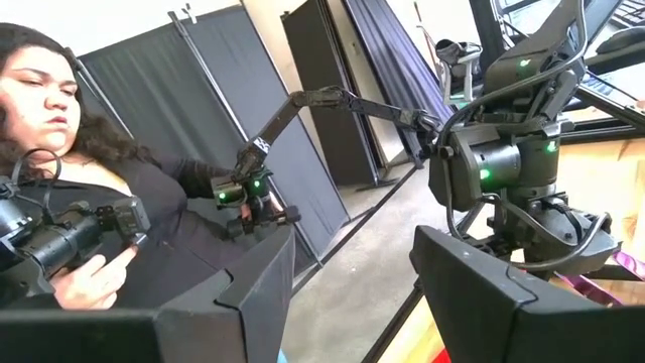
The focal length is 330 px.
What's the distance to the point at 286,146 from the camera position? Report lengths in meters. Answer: About 2.357 meters from the camera.
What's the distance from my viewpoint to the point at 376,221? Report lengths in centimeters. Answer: Roughly 258.4 centimeters from the viewpoint.
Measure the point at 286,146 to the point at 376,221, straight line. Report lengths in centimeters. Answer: ~90.9 centimeters
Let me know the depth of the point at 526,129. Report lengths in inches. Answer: That's 12.2 inches.
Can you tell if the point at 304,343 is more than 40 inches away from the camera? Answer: Yep.
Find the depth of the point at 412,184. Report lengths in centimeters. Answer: About 290.2 centimeters.
